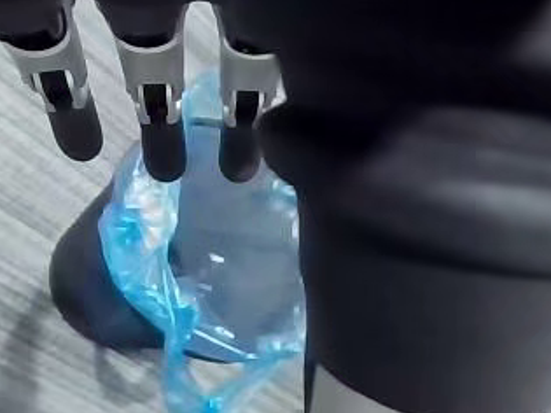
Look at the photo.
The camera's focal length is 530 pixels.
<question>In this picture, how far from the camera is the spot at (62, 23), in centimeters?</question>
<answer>Approximately 12.0 cm.</answer>
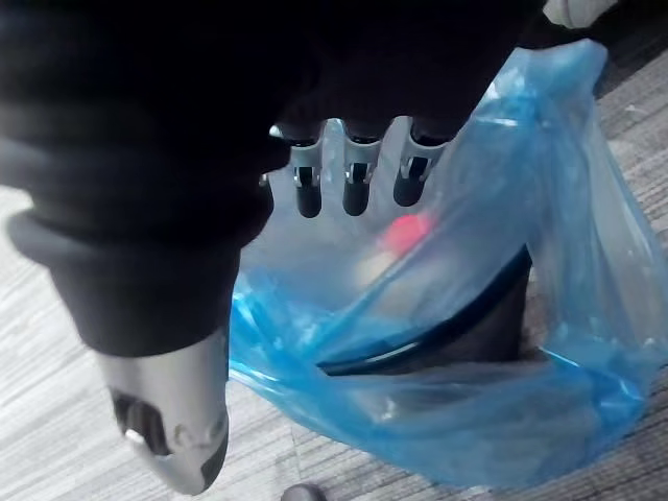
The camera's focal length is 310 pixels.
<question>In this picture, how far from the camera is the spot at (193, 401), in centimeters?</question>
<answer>Approximately 7.6 cm.</answer>
